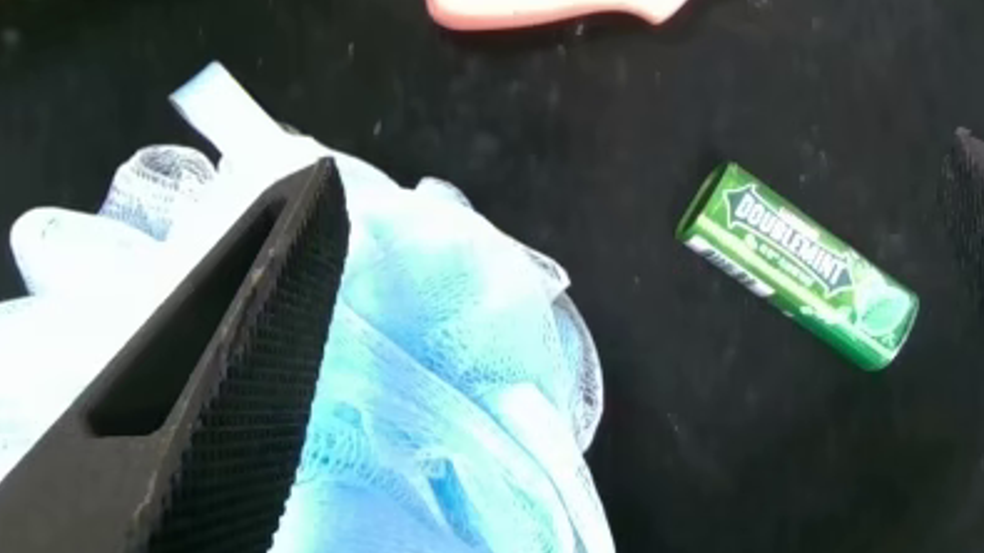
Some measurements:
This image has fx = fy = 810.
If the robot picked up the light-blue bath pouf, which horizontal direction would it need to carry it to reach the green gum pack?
Right

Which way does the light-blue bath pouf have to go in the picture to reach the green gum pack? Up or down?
Up

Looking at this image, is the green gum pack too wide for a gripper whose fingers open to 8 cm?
No

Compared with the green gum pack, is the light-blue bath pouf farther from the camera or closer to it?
Closer

